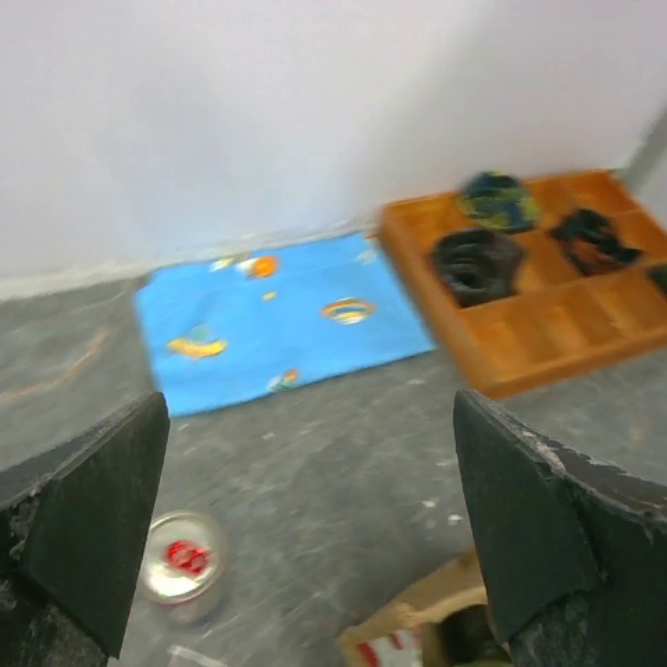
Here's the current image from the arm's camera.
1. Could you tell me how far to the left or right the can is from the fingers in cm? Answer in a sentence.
Measured sideways from the fingers, the position of the can is 7.5 cm to the left.
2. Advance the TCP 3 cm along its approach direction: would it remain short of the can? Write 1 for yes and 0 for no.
0
